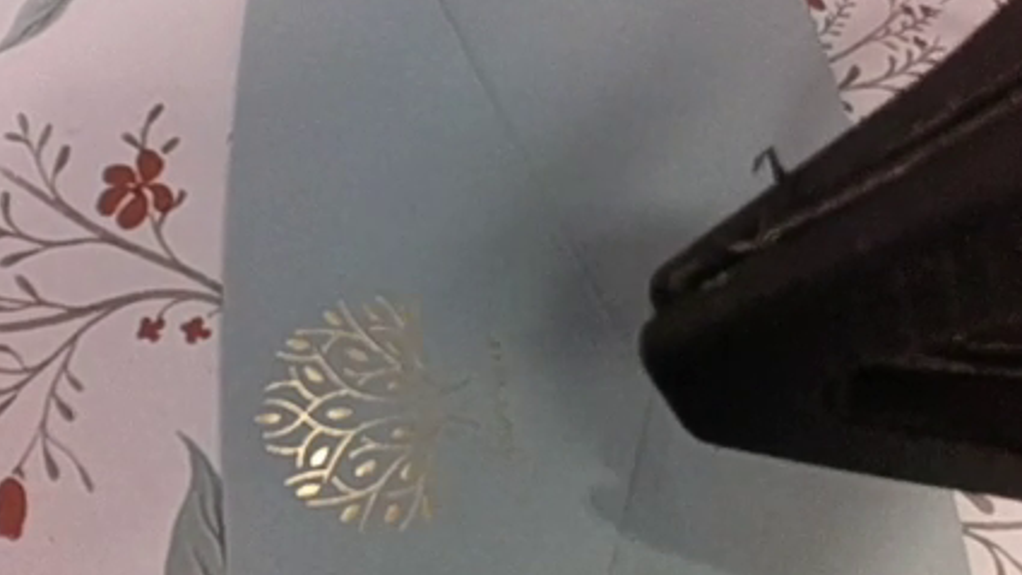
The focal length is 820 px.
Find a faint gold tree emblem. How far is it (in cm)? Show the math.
Location: (359, 417)
Endpoints: (275, 383), (440, 435)
Size in the image = √((440 − 275)² + (435 − 383)²) = 173 px
Actual size ≈ 2.4 cm
Depth = focal length × actual size ÷ size in the image = 820 × 2.4 ÷ 173 = 11.4 cm
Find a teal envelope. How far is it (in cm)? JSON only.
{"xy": [513, 83], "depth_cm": 13.5}
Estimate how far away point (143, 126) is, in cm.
11.4
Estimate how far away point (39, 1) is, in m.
0.118
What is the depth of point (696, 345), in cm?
6.4
